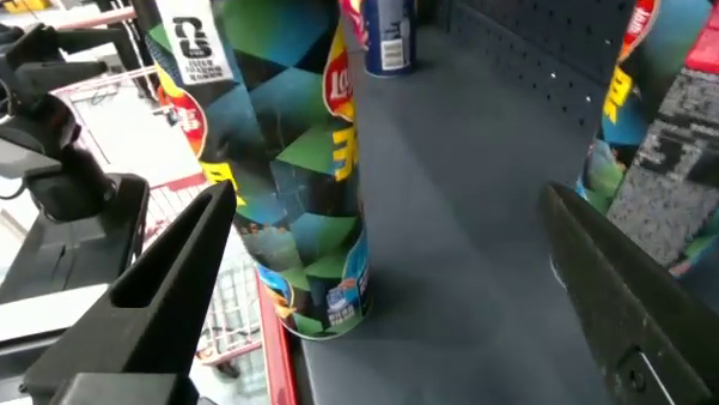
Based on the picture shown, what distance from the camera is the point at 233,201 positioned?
0.12 meters

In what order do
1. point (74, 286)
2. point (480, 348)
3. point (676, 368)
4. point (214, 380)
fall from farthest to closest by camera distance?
point (214, 380) > point (74, 286) > point (480, 348) > point (676, 368)

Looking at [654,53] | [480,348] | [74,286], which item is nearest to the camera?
[654,53]

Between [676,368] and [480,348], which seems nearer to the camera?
[676,368]

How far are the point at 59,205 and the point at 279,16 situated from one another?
524mm

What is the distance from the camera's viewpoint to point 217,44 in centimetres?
11.7

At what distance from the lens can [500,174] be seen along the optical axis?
345 millimetres

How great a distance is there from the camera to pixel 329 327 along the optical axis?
0.23 meters

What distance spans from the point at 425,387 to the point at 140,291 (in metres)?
0.18

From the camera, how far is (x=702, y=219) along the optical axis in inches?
6.85

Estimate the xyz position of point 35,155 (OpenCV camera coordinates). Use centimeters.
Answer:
(-37.6, -5.5, 44.1)

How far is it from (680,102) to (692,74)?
1.1cm

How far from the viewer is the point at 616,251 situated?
0.296ft

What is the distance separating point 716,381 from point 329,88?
0.13 m

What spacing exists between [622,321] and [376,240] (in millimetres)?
222

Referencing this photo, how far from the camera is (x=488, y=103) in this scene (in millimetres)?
431

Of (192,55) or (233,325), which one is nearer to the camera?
(192,55)

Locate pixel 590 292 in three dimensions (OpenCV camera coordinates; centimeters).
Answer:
(5.6, 2.2, 9.4)

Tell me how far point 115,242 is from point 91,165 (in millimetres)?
109

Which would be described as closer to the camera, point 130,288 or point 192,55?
point 130,288

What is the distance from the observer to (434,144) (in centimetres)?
38.5

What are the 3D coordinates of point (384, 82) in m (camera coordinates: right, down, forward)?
(0.030, -0.149, 0.485)

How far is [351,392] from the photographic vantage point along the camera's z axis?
219mm
